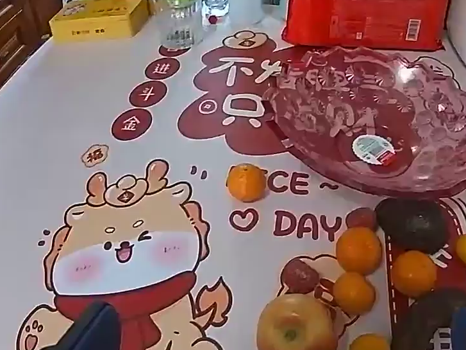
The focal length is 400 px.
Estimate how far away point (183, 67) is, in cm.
58.6
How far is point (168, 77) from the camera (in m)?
0.568
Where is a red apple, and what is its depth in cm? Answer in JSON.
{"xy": [297, 336], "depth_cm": 28.4}
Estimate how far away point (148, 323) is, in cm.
33.2
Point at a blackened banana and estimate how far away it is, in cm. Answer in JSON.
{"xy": [416, 349], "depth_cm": 30.0}
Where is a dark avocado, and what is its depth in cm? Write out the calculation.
Position in the image: (413, 224)
Opposite edges: (410, 249), (414, 199)
Apparent size = √((414 - 410)² + (249 - 199)²) = 50 px
Physical size ≈ 4.9 cm
Depth = focal length · physical size / apparent size = 400 · 4.9 / 50 = 39.2 cm
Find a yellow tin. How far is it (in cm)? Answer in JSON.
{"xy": [100, 17], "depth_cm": 61.8}
